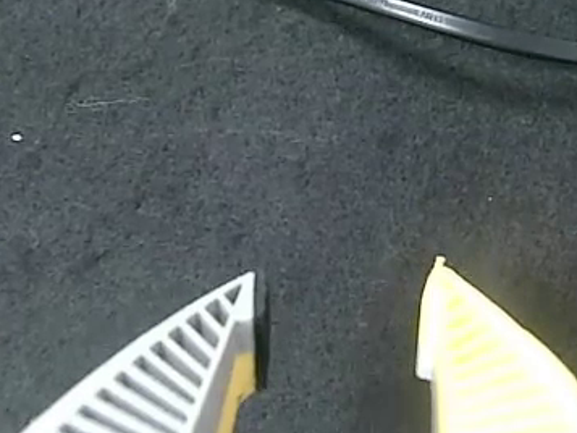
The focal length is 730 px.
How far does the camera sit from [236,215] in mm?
176

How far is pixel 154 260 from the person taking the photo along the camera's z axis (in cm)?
17.6

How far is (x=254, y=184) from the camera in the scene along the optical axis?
0.177m

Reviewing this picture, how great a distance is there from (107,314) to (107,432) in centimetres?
8.6

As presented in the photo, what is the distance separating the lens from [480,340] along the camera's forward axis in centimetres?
11.4

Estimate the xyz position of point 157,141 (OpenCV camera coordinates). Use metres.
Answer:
(-0.033, -0.019, 0.183)

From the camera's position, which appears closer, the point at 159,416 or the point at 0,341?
the point at 159,416

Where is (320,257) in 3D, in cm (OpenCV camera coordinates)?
(0.7, 1.0, 17.1)

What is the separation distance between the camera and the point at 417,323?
16.4 cm

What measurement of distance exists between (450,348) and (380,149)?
7.0cm

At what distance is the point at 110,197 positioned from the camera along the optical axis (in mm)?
181

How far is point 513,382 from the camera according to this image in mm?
104

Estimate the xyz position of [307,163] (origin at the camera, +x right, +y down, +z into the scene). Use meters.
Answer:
(0.005, -0.013, 0.176)

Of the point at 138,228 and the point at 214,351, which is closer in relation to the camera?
the point at 214,351

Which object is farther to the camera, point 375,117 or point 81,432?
point 375,117

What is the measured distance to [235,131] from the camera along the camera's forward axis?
181mm

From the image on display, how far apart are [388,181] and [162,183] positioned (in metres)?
0.055

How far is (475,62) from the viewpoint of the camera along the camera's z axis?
0.177m

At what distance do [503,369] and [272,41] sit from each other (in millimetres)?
108

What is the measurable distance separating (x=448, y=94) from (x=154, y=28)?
0.078m

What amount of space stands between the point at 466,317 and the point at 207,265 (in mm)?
72
